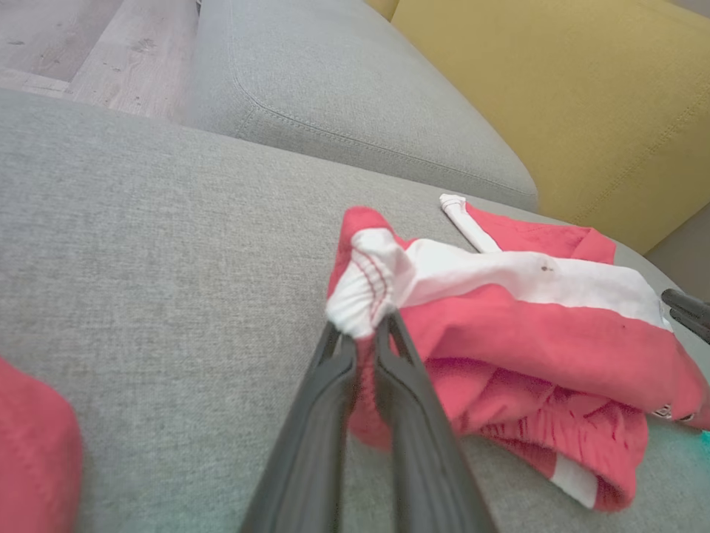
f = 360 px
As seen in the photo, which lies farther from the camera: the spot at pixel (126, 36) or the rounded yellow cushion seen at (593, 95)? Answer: The spot at pixel (126, 36).
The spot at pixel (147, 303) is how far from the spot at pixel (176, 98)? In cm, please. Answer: 104.9 cm.
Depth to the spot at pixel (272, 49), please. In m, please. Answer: 0.490 m.
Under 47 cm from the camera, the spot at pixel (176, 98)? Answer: No.
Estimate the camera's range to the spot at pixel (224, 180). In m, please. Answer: 0.211 m.
